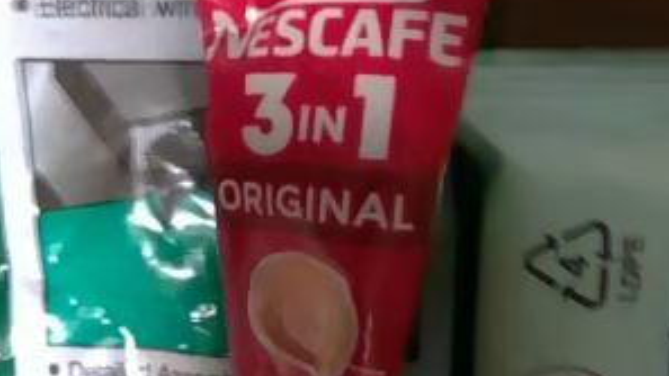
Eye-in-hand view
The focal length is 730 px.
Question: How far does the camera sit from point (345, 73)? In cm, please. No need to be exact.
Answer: 8cm.

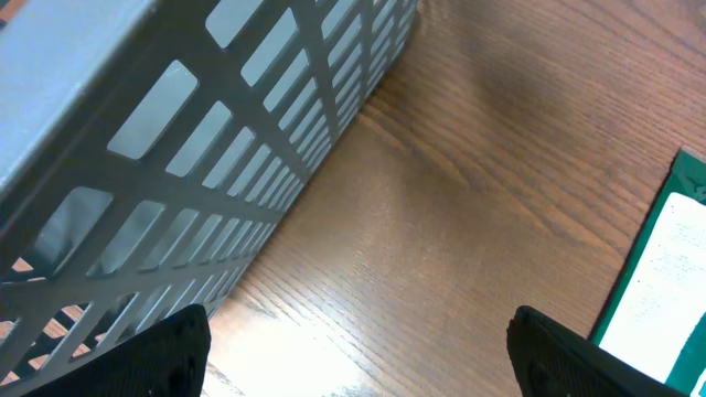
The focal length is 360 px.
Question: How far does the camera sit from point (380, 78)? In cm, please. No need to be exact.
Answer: 30cm.

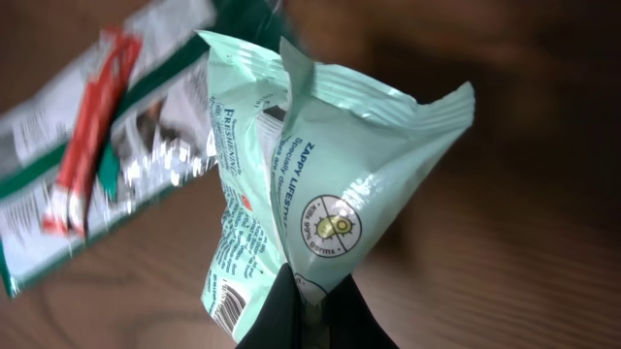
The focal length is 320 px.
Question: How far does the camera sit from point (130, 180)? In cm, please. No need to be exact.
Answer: 22cm.

